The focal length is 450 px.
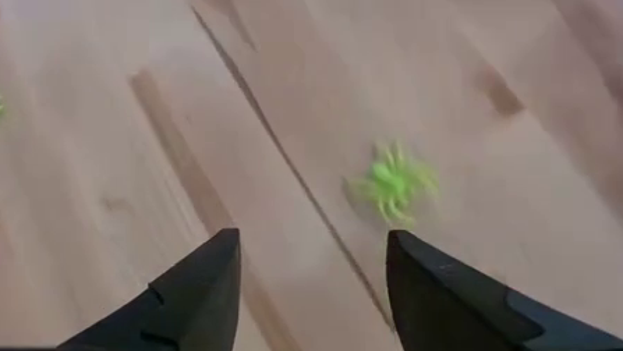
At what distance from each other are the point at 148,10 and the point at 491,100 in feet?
0.522

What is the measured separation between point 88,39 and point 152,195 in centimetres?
8.9

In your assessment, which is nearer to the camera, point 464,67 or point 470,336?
point 470,336

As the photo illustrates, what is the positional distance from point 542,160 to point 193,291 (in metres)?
0.144

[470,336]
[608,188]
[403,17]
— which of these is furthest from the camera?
[403,17]

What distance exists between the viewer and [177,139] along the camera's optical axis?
0.646 ft

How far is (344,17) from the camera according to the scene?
0.638 ft

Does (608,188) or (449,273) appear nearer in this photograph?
(449,273)

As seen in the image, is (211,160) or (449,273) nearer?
(449,273)

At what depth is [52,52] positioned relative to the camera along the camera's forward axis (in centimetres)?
21.8

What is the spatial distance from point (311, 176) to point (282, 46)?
5.9cm

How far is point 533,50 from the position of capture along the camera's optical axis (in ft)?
0.585

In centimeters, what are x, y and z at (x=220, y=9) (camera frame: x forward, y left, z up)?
(20.6, 4.2, 7.6)

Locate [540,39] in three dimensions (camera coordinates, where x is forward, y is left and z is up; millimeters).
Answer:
(179, -87, 52)

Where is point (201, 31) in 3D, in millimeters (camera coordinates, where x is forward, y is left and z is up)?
(205, 51, 66)

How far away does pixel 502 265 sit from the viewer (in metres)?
0.165

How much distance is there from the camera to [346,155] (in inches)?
7.19

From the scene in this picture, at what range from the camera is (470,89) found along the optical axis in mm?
179

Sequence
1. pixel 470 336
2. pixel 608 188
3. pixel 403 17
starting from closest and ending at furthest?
pixel 470 336, pixel 608 188, pixel 403 17

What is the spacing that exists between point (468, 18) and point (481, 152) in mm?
55

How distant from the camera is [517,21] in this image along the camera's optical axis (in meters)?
0.181

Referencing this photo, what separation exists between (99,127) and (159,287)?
157 mm

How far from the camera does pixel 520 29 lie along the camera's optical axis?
181 mm
